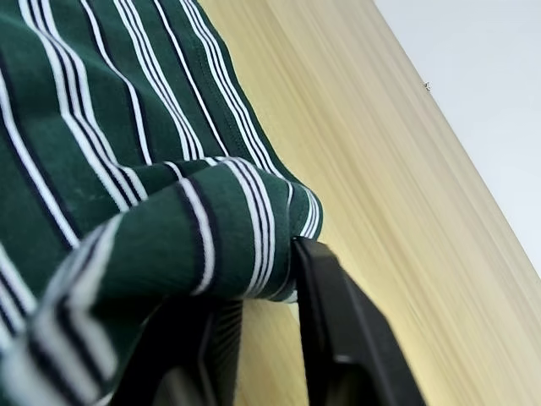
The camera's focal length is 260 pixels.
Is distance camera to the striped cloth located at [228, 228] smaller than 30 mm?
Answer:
no
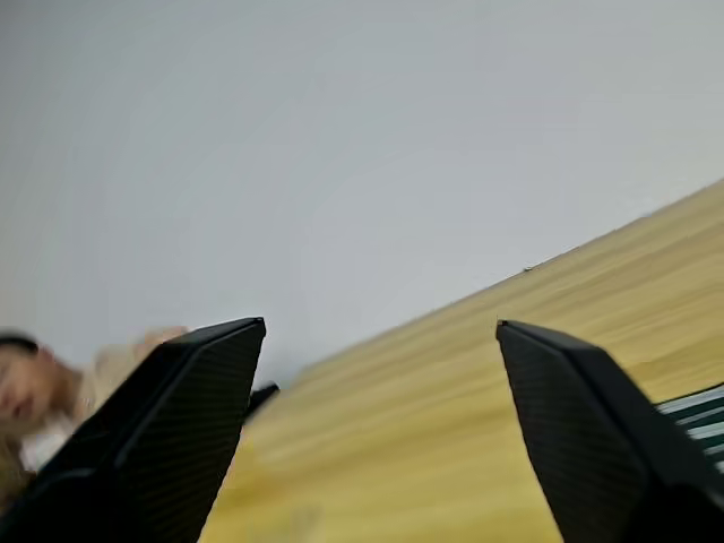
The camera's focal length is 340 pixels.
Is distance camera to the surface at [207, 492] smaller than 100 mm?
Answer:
yes
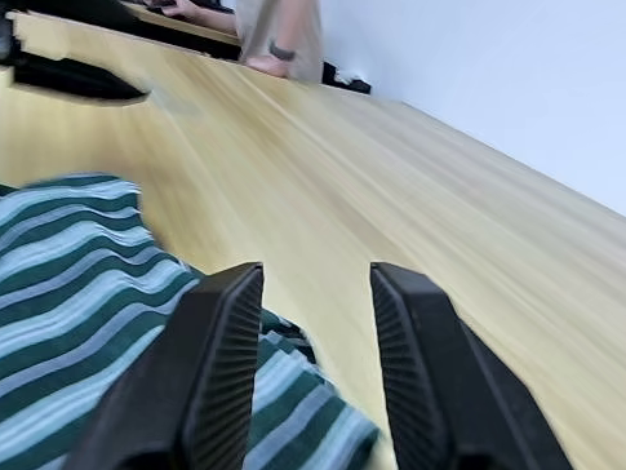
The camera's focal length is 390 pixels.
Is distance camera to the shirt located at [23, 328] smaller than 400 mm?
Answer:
yes
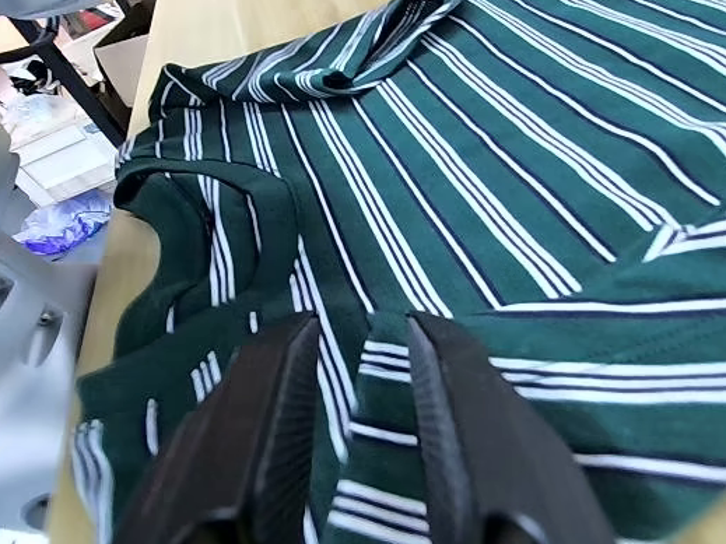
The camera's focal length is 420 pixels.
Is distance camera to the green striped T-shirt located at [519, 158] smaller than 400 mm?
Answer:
yes
